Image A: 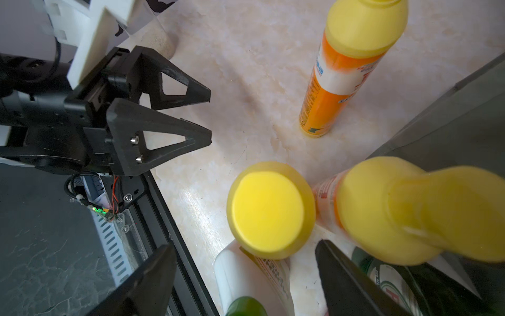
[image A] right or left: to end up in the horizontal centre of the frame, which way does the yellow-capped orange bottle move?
Left.
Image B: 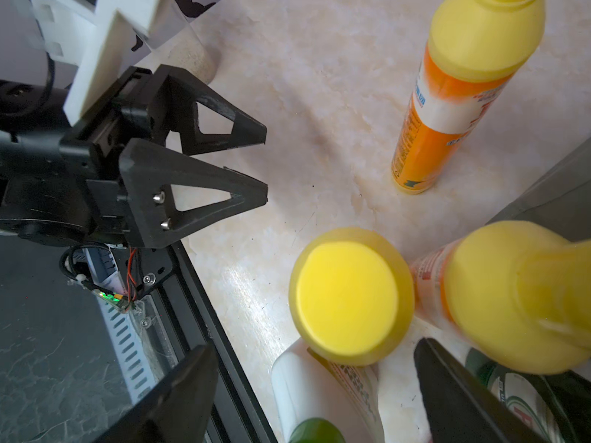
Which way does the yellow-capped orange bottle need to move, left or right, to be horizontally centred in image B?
Left.
